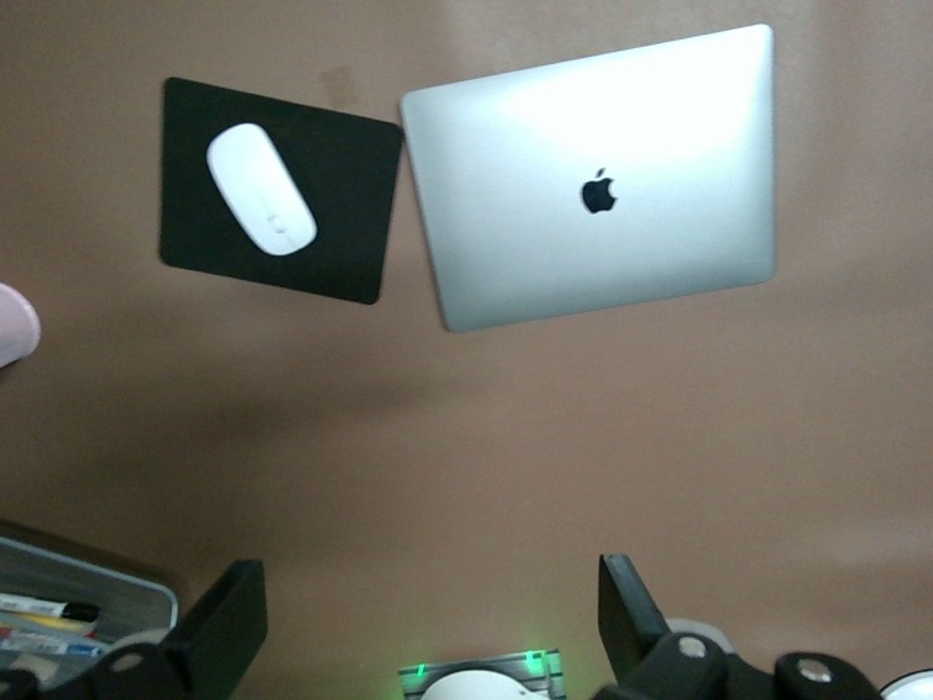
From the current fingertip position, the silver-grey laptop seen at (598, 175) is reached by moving 119 mm to the right, 188 mm up and 337 mm forward.
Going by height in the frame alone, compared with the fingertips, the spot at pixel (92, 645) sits lower.
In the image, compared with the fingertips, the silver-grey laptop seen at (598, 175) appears higher.
